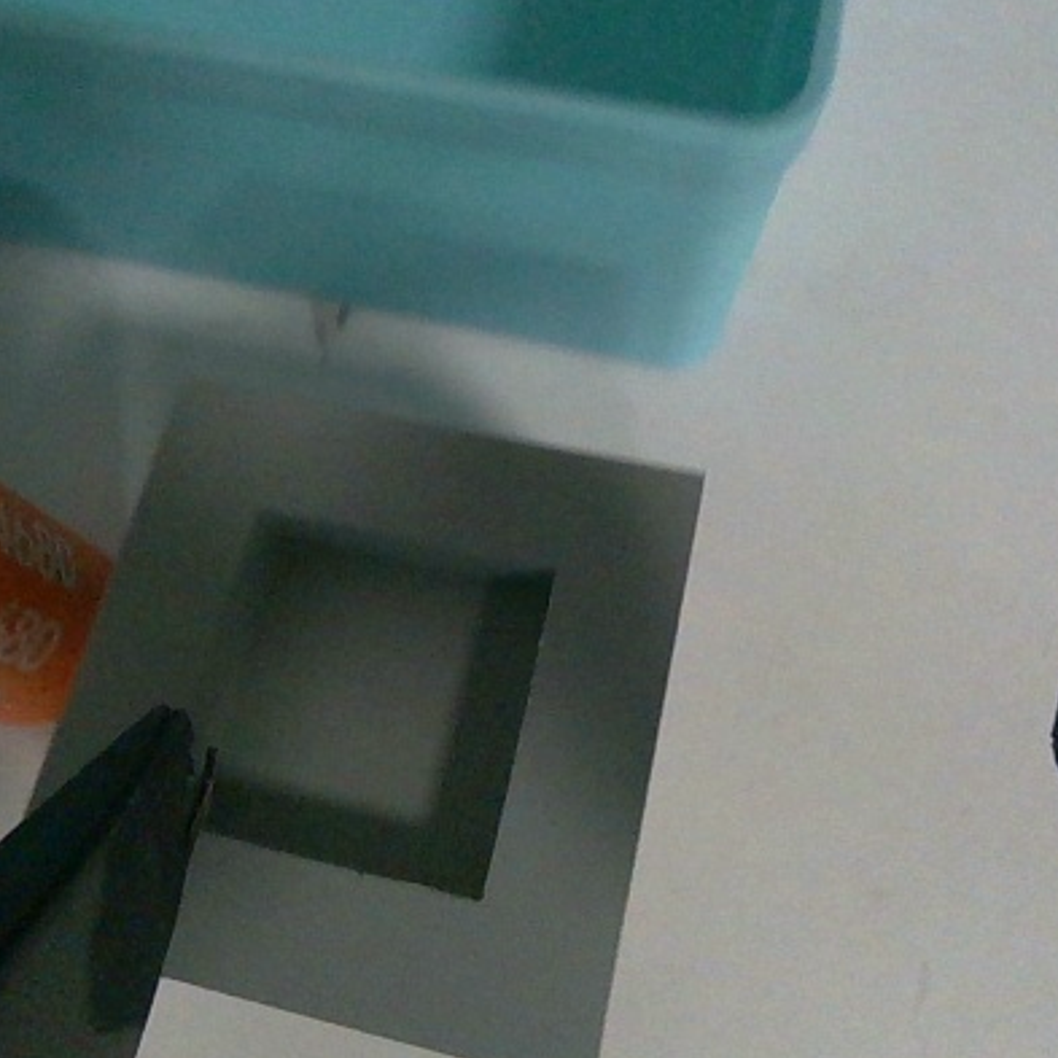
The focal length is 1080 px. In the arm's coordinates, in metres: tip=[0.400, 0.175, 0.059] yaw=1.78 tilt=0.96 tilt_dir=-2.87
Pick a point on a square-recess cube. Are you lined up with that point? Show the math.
Square-recess cube: pixel (590, 625)
Going straight down, the gripper lands at: (582, 796)
Gap right in the picture ≈ 0.002 m
Gap up in the picture ≈ 0.024 m
Picture right, in the arm's axes = (cos(yaw), sin(yaw)) = (cos(1.78), sin(1.78)) = (-0.208, 0.978)
Picture up, in the arm's axes = (-sin(yaw), cos(yaw)) = (-0.978, -0.208)
Move = gap right × picture right + gap up × picture up = 0.002 × (-0.208, 0.978) + 0.024 × (-0.978, -0.208) = (-0.024, -0.003) m
Goal = tip + move = (0.400, 0.175) + (-0.024, -0.003) = (0.376, 0.172) m
Length of the move = √((-0.024)² + (-0.003)²) = 0.024 m
Lined up (within 0.02 m)? 0.024 ≥ 0.02, so no
